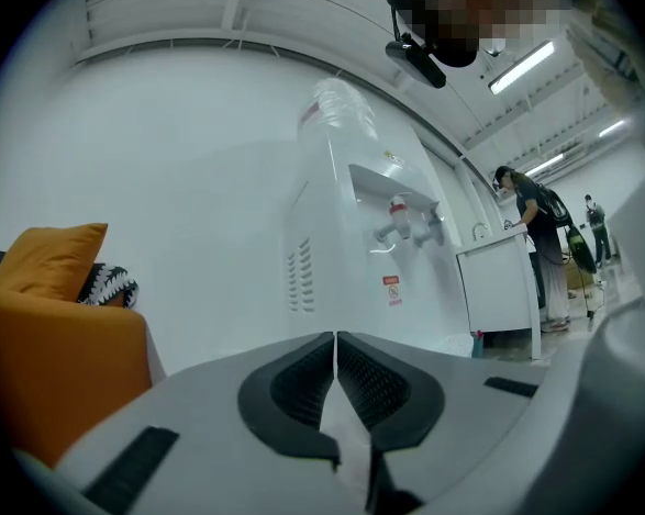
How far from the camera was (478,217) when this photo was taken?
1951 millimetres

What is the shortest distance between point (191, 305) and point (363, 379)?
0.485 m

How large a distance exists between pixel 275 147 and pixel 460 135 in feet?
9.787

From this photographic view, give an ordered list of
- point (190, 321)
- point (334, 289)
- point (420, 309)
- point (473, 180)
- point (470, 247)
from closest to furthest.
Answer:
point (334, 289), point (420, 309), point (190, 321), point (470, 247), point (473, 180)

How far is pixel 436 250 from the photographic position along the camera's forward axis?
12.23 inches

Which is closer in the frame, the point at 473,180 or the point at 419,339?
the point at 419,339

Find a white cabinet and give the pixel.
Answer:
(508, 286)

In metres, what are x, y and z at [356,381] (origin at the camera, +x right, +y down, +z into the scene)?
(0.019, 0.074, 0.085)

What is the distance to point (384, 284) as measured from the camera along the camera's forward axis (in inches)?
8.87

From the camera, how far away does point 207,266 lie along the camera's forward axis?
1.388 feet

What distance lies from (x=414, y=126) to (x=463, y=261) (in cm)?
184.5

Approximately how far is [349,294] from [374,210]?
0.513 feet

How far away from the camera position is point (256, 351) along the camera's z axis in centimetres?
8.2

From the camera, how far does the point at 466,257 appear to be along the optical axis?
35.46 inches

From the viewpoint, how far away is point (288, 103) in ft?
2.494

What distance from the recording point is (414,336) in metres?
0.229

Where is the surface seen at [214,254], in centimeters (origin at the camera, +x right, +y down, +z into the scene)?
(-31.3, -0.7, 44.0)

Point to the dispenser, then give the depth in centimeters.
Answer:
(367, 231), 23.8 centimeters

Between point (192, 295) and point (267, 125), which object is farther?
point (267, 125)
